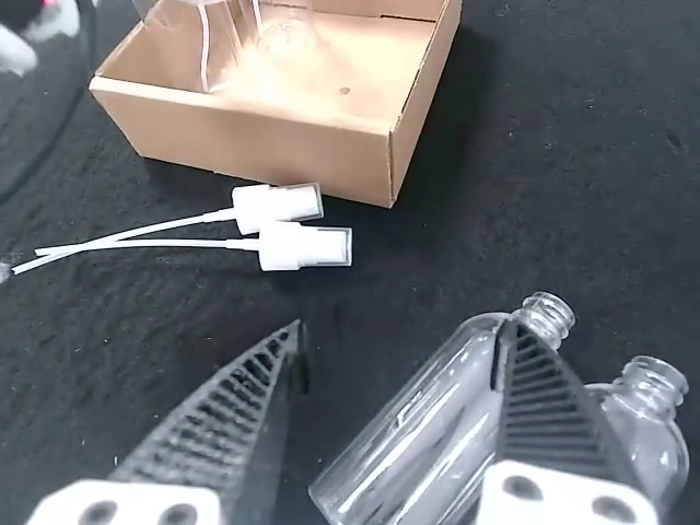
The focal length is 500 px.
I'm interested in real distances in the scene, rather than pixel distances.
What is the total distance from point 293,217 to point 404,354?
82mm

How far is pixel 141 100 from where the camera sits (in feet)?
0.77

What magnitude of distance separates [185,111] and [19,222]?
11.2 cm

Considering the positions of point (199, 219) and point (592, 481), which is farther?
point (199, 219)

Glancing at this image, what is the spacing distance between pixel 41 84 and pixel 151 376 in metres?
0.21

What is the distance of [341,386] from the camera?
203 millimetres

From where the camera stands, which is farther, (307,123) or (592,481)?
(307,123)

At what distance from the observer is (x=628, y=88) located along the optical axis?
268 mm

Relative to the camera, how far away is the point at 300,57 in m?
0.30

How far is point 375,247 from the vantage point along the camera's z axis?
233 millimetres

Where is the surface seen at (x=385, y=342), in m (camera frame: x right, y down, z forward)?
(0.018, 0.036, 0.209)

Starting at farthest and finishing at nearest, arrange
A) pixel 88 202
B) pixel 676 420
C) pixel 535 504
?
1. pixel 88 202
2. pixel 676 420
3. pixel 535 504

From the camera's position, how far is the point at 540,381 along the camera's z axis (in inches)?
4.10

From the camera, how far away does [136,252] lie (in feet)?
0.79

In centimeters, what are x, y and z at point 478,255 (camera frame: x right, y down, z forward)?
(6.2, -0.1, 22.7)

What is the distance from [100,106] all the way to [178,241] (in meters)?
0.12

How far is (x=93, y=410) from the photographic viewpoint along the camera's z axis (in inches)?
8.15
